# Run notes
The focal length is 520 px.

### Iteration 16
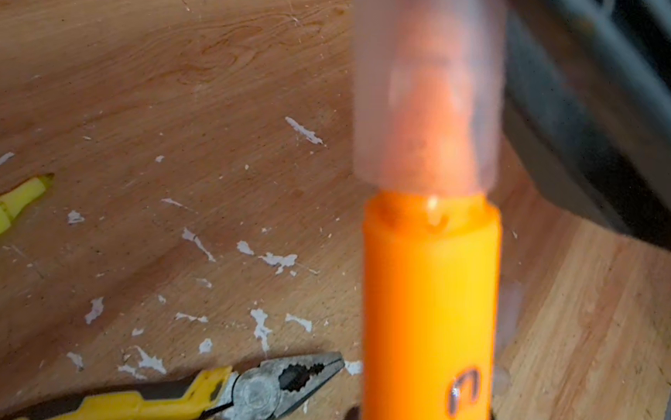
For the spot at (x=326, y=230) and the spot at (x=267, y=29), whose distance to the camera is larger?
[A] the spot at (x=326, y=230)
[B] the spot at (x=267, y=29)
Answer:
[B] the spot at (x=267, y=29)
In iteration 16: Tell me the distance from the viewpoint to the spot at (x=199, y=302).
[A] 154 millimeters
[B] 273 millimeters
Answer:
[B] 273 millimeters

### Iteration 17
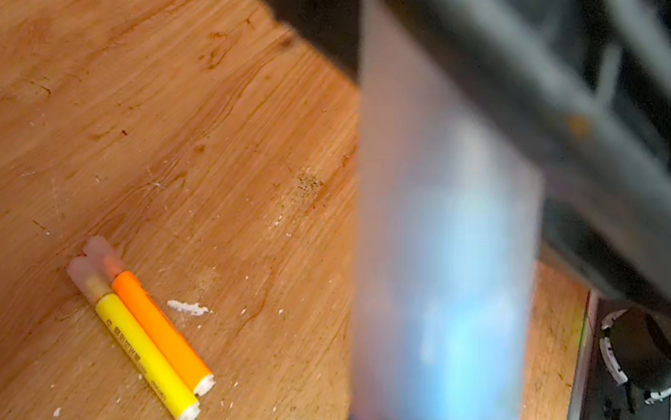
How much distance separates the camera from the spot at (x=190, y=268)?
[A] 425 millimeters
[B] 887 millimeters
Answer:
[A] 425 millimeters
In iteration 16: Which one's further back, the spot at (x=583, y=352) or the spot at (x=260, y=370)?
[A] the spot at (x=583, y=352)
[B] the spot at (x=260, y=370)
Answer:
[A] the spot at (x=583, y=352)
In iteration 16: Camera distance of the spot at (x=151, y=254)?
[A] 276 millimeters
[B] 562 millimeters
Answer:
[A] 276 millimeters
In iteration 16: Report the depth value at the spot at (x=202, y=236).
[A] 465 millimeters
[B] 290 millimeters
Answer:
[B] 290 millimeters
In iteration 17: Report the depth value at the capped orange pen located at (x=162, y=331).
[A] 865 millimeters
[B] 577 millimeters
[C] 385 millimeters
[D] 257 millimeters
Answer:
[C] 385 millimeters
